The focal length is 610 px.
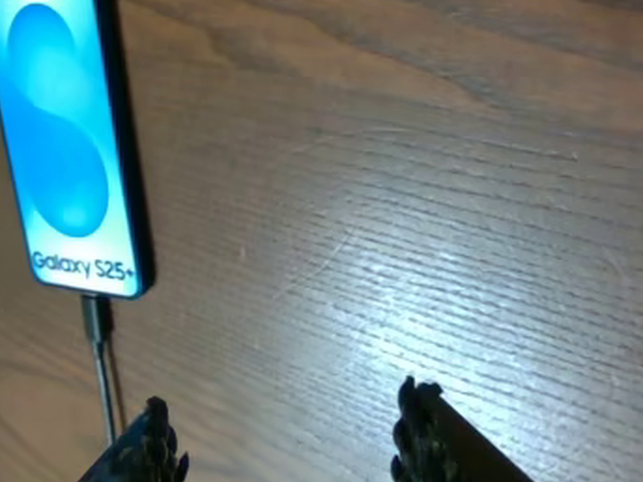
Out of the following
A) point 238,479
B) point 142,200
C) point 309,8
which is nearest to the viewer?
point 309,8

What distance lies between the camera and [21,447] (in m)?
0.358

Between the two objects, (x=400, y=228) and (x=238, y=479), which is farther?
(x=238, y=479)

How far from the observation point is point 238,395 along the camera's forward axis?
26.8 centimetres

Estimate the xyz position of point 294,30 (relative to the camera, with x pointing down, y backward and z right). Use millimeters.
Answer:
(-72, -206, -10)

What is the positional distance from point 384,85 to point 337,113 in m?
0.019

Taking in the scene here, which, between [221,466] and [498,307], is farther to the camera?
[221,466]

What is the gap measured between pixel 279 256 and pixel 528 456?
11.3cm

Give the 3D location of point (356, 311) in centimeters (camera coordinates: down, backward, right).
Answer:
(2.6, -22.9, 1.2)

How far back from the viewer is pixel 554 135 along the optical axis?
0.602 feet

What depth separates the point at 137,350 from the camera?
287 mm

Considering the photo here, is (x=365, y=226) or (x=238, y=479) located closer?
(x=365, y=226)

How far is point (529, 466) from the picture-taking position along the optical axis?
0.219 m

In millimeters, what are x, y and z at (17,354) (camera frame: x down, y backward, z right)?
(64, -331, -173)

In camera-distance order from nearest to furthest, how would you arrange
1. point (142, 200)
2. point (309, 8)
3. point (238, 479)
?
point (309, 8), point (142, 200), point (238, 479)

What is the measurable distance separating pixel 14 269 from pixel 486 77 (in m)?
0.255

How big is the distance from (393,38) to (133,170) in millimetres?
123

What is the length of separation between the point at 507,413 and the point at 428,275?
0.181 ft

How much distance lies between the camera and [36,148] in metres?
0.265

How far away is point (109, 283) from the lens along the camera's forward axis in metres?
0.270

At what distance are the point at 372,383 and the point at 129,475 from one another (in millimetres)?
165

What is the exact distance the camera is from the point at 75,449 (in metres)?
0.334

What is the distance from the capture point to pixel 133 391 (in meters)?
0.297
